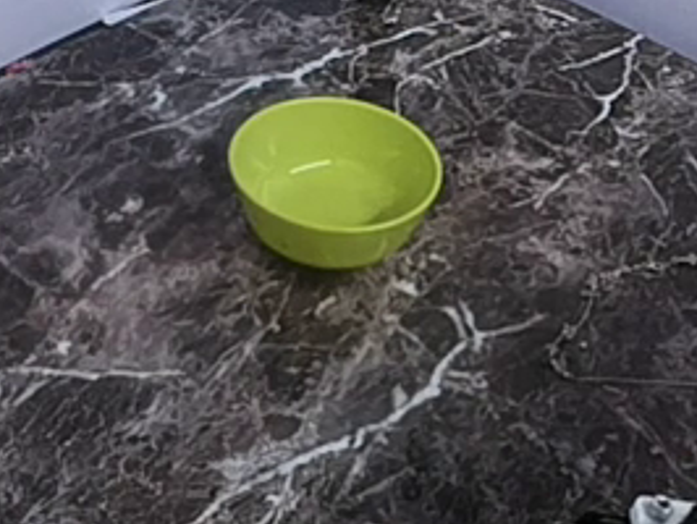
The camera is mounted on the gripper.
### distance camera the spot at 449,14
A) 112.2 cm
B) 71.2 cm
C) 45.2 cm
B)

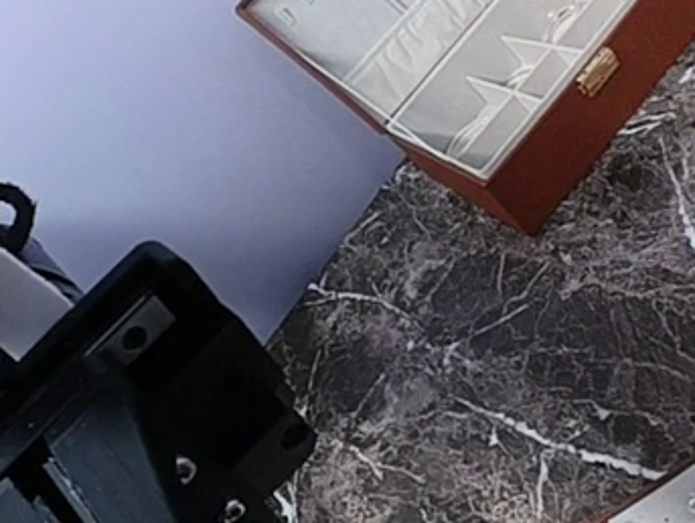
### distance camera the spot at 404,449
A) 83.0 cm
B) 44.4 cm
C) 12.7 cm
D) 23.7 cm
B)

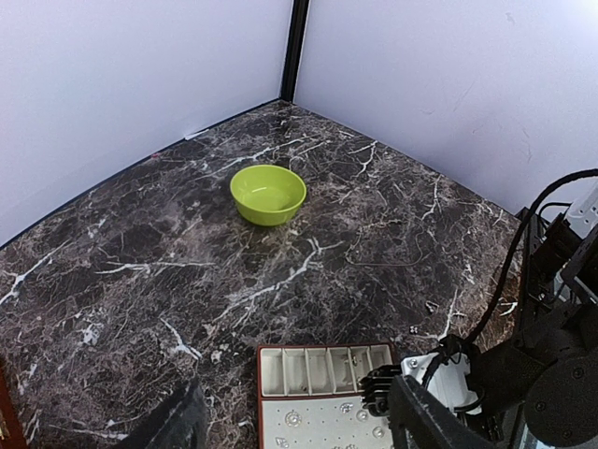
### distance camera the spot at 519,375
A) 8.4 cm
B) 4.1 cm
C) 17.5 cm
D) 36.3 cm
C)

